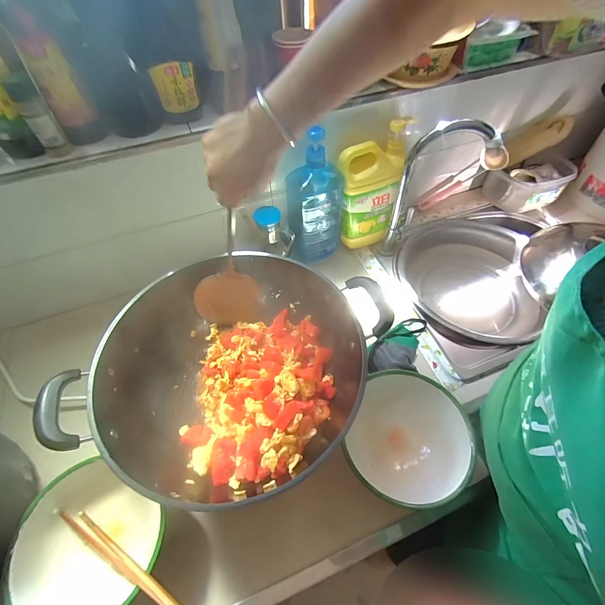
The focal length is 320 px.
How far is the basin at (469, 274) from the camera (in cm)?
77.1
